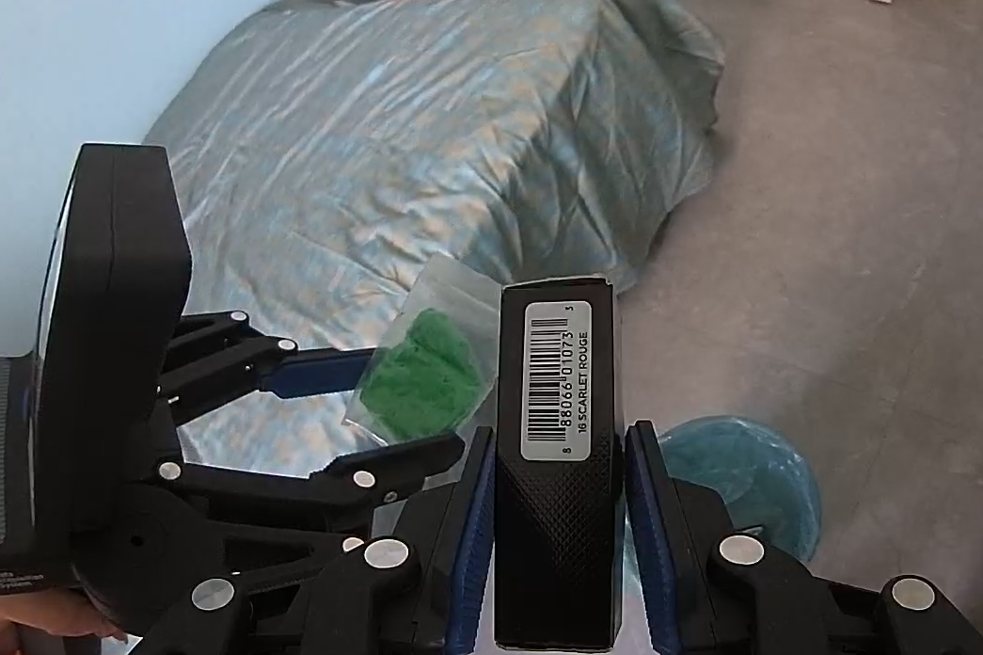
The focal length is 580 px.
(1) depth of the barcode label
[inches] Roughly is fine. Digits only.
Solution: 4
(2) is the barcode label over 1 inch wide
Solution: no
